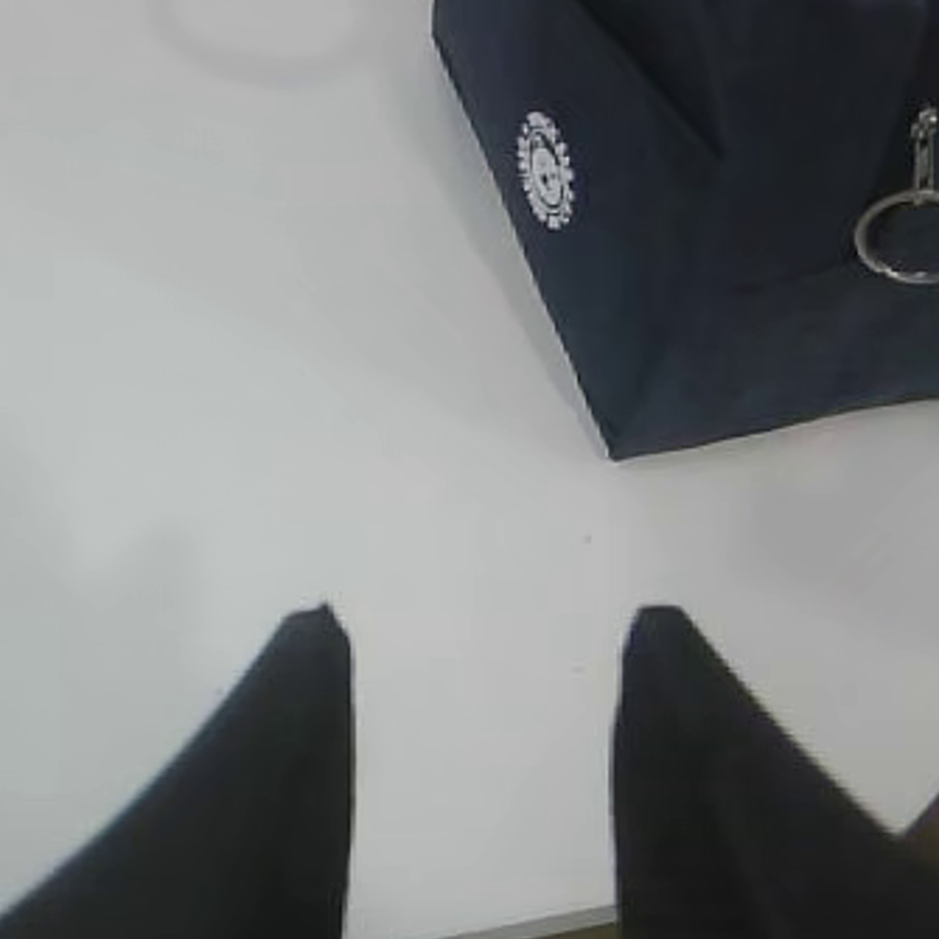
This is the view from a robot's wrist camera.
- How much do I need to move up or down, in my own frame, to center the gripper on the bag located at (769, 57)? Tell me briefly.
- About 24 millimetres up.
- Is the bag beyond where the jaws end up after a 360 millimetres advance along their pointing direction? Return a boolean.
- False
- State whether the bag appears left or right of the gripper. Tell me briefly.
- Right, I think.
